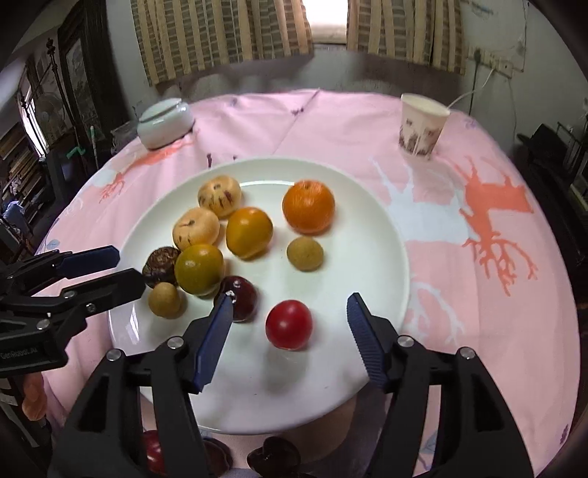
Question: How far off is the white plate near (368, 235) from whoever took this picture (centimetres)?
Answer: About 18.1 cm.

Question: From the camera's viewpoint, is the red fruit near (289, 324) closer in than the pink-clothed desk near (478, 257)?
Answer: Yes.

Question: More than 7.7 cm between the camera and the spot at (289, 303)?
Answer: Yes.

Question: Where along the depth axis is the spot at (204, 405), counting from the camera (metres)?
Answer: About 0.109 m.

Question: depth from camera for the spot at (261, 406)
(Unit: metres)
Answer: About 0.111 m.

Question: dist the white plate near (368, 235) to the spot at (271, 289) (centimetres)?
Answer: About 9.0 cm.

